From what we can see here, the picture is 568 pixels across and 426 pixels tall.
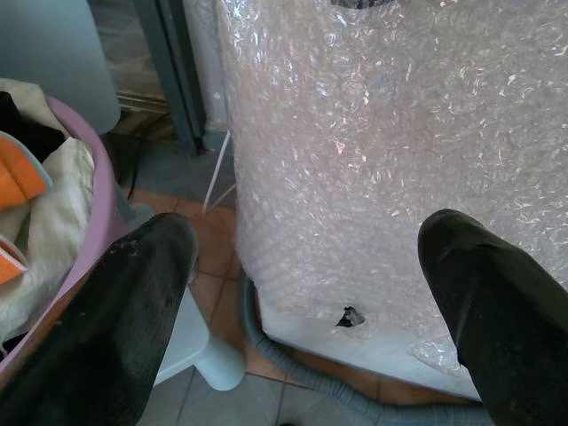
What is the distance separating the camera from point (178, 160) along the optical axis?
1045mm

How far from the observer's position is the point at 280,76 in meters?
0.16

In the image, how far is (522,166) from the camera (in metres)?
0.15

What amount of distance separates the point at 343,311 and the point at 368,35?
0.21 metres

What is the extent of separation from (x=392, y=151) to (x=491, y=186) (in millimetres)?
48

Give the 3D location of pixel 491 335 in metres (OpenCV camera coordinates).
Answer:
(0.039, 0.024, 0.069)

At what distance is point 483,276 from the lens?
2.77 inches

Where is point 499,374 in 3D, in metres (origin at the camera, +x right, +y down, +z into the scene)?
(0.040, 0.031, 0.068)

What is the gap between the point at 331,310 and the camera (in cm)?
28.6

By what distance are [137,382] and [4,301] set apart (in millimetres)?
192

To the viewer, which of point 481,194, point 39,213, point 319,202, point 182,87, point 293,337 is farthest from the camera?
point 182,87

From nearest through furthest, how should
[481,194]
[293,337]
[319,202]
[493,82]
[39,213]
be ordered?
1. [493,82]
2. [481,194]
3. [319,202]
4. [39,213]
5. [293,337]

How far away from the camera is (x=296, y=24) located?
141 mm

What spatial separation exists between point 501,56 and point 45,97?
323 millimetres

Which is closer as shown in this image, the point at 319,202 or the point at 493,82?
the point at 493,82

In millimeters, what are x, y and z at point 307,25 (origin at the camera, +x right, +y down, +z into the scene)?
(8, -73, 139)

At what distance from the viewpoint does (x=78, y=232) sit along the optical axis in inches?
9.42

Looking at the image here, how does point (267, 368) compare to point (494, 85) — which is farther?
point (267, 368)

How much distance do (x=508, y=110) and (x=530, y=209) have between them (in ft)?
0.17

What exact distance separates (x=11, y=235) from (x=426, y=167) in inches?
9.74

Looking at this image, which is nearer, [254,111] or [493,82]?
[493,82]

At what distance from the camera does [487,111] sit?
5.50 inches

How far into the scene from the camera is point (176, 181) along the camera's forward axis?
100.5 cm
